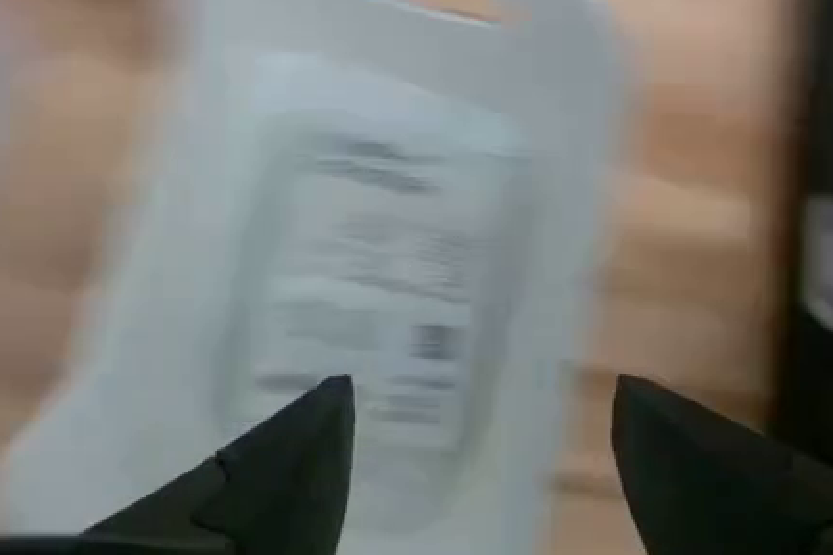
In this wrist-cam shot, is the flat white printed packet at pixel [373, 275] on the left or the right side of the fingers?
Left
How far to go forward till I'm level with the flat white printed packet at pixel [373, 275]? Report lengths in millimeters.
124 mm
